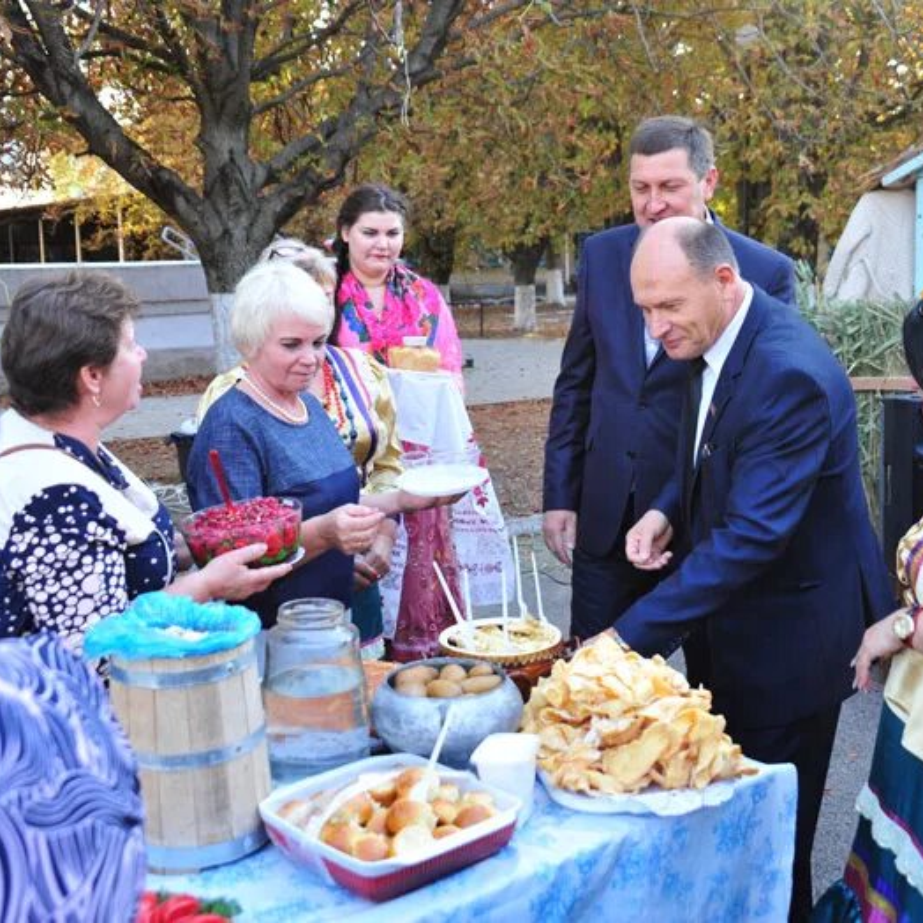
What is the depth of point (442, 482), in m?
3.186
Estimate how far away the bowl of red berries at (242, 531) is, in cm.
242.8
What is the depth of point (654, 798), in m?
1.911
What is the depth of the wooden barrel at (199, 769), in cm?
173.1
